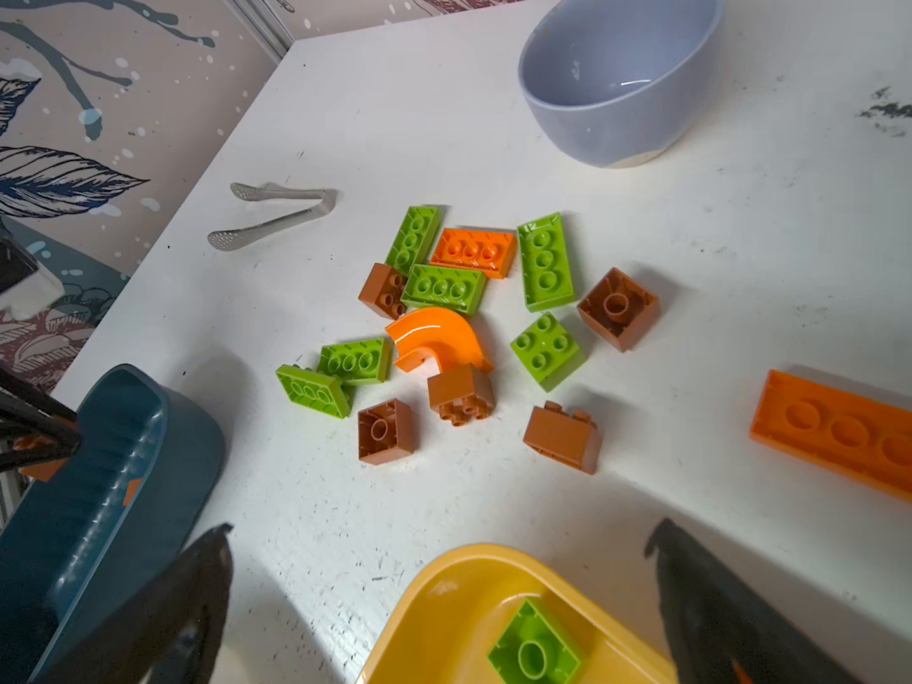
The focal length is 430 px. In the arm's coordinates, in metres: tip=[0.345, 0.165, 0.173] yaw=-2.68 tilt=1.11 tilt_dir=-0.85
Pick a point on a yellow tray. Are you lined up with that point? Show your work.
Yellow tray: at (457, 605)
Spot straight below the gripper: (556, 569)
Gap right in the picture ≈ -0.060 m
Gap up in the picture ≈ -0.010 m
Picture right, in the arm's axes = (cos(yaw), sin(yaw)) = (cos(-2.68), sin(-2.68)) = (-0.895, -0.445)
Picture up, in the arm's axes = (-sin(yaw), cos(yaw)) = (0.445, -0.895)
Move = gap right × picture right + gap up × picture up = -0.060 × (-0.895, -0.445) + (-0.010) × (0.445, -0.895) = (0.049, 0.036) m
Target = tip + move = (0.345, 0.165) + (0.049, 0.036) = (0.394, 0.201) m
Length of the move = √(0.049² + 0.036²) = 0.061 m
Lined up (within 0.02 m)? 0.061 ≥ 0.02, so no
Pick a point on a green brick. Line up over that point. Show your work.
Green brick: at (542, 235)
Spot straight below the gripper: (556, 569)
Gap right in the picture ≈ 0.008 m (as if seen from straight overhead; perspective puts the point's pixel left of the landing spot)
Gap up in the picture ≈ 0.193 m
Picture right, in the arm's axes = (cos(yaw), sin(yaw)) = (cos(-2.68), sin(-2.68)) = (-0.895, -0.445)
Picture up, in the arm's axes = (-sin(yaw), cos(yaw)) = (0.445, -0.895)
Move = gap right × picture right + gap up × picture up = 0.008 × (-0.895, -0.445) + 0.193 × (0.445, -0.895) = (0.079, -0.176) m
Target = tip + move = (0.345, 0.165) + (0.079, -0.176) = (0.424, -0.011) m
Length of the move = √(0.079² + (-0.176)²) = 0.193 m
Lined up to begin with (within 0.02 m)? 0.193 ≥ 0.02, so no
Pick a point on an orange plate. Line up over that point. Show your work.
Orange plate: at (893, 448)
Spot straight below the gripper: (556, 569)
Gap right in the picture ≈ 0.131 m
Gap up in the picture ≈ 0.036 m
Picture right, in the arm's axes = (cos(yaw), sin(yaw)) = (cos(-2.68), sin(-2.68)) = (-0.895, -0.445)
Picture up, in the arm's axes = (-sin(yaw), cos(yaw)) = (0.445, -0.895)
Move = gap right × picture right + gap up × picture up = 0.131 × (-0.895, -0.445) + 0.036 × (0.445, -0.895) = (-0.101, -0.091) m
Target = tip + move = (0.345, 0.165) + (-0.101, -0.091) = (0.244, 0.074) m
Length of the move = √((-0.101)² + (-0.091)²) = 0.136 m
Lined up to begin with (within 0.02 m)? 0.136 ≥ 0.02, so no
